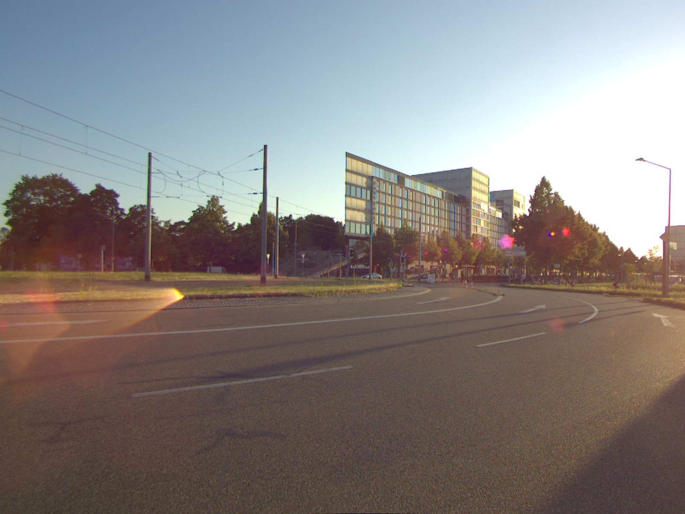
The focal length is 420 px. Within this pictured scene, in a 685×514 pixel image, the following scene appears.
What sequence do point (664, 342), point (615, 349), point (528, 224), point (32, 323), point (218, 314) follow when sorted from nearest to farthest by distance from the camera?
1. point (615, 349)
2. point (664, 342)
3. point (32, 323)
4. point (218, 314)
5. point (528, 224)

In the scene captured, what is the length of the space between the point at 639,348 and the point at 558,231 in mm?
55315

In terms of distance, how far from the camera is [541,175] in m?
60.7

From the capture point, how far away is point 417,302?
15.7m

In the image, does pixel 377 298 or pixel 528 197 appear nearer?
pixel 377 298

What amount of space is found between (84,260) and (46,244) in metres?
8.01

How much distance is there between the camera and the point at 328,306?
1359cm

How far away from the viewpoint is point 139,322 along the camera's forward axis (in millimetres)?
9669

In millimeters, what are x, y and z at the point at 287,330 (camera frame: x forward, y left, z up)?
(8871, 1135, -1474)

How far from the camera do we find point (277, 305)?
43.9 feet

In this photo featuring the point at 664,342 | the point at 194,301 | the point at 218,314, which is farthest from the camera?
the point at 194,301

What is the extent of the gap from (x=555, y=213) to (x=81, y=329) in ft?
192

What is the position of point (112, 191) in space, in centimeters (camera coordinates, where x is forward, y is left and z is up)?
(8008, 4187, 1141)

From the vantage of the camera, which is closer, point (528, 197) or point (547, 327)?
point (547, 327)

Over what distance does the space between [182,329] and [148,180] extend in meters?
24.6

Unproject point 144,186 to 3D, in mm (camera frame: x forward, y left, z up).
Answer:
(29977, 13549, 4660)

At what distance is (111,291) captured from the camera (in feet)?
54.4

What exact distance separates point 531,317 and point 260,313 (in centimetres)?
767

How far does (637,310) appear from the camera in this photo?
15.0m

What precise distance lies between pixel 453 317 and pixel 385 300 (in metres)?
4.97

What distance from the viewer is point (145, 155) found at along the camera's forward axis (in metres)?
30.0

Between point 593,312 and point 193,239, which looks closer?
point 593,312

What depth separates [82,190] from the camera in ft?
257
